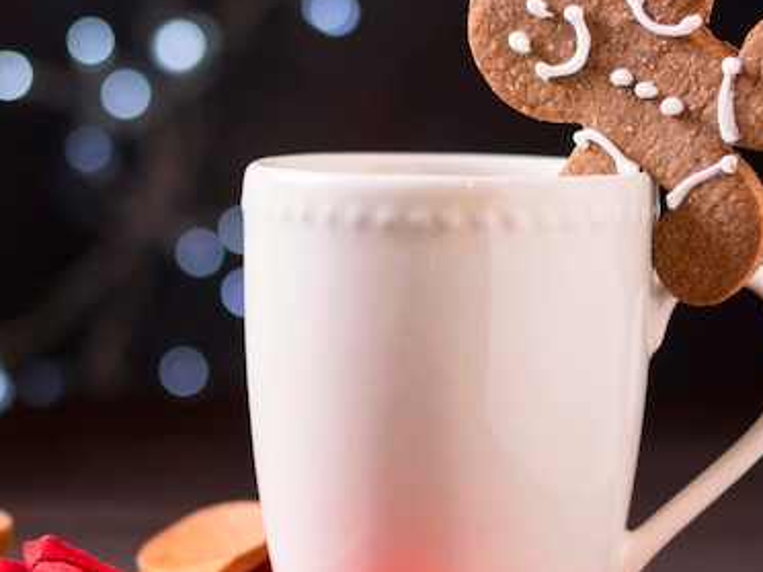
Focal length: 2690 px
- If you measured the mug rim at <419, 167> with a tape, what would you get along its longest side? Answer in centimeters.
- I'd put the mug rim at <419, 167> at 9.0 centimeters.
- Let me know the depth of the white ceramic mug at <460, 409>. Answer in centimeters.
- 53.6 centimeters, roughly.
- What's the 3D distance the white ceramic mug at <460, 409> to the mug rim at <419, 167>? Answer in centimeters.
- I'd say 8.9 centimeters.
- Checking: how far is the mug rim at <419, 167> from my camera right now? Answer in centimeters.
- About 60.8 centimeters.
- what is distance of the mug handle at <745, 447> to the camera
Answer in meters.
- It's roughly 0.576 meters from the lens.
